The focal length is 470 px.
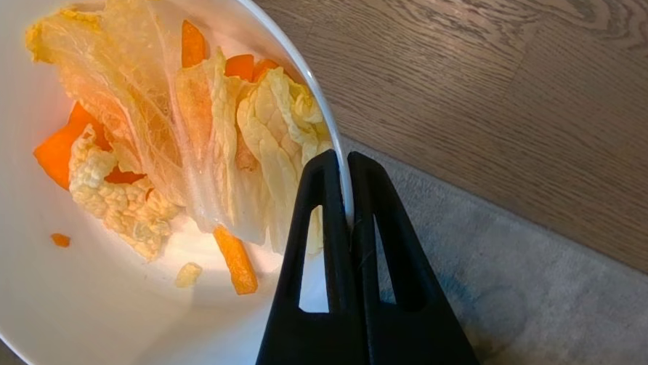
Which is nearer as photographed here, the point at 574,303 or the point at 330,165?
the point at 330,165

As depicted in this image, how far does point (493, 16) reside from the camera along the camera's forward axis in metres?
0.67

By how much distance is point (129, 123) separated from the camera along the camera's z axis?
0.13 meters

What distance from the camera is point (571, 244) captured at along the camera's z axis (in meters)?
0.72

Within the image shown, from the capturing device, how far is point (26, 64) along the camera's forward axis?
12.9 cm

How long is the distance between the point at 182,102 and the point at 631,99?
71.6 centimetres

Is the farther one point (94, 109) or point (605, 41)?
point (605, 41)

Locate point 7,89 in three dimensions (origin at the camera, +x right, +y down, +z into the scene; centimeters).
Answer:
(-9.0, -2.7, 12.9)

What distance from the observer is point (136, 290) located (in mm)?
154

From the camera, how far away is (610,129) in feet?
2.21

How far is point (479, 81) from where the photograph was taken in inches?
27.30

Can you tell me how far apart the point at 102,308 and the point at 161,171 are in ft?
0.17

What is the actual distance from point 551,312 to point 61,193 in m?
0.77

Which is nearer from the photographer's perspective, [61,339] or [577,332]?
[61,339]

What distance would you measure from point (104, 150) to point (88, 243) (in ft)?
0.12

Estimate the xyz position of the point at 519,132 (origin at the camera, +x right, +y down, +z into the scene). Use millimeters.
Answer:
(288, -73, 698)

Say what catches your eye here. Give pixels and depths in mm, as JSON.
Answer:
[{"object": "dish", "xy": [20, 268], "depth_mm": 137}, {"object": "scraps", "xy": [174, 137], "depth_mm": 133}]

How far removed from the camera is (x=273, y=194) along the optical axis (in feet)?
0.45
